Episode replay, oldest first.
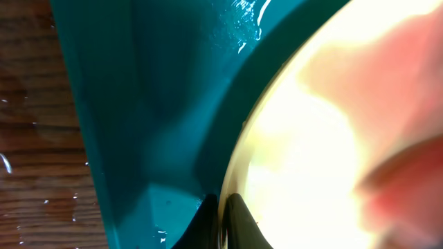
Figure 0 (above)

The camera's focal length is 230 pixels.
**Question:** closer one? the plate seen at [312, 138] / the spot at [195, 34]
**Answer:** The spot at [195, 34]

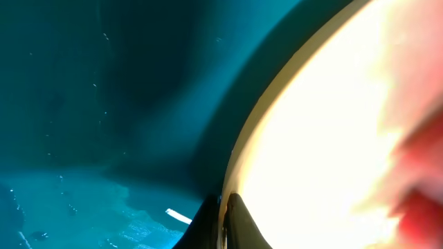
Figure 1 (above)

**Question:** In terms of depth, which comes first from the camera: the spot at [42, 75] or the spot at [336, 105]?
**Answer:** The spot at [42, 75]

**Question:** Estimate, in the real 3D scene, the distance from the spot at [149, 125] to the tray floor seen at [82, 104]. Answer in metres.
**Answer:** 0.020 m

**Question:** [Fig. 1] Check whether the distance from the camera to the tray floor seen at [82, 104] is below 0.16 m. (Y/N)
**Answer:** Y

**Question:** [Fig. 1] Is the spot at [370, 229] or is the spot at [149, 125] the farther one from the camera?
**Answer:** The spot at [370, 229]

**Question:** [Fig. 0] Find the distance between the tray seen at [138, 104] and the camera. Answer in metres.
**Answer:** 0.077 m

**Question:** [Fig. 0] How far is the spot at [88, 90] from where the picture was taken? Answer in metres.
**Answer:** 0.074 m

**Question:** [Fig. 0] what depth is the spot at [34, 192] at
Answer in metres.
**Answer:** 0.090 m

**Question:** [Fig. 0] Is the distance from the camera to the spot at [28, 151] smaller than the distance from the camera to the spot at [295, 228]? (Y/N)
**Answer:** Y

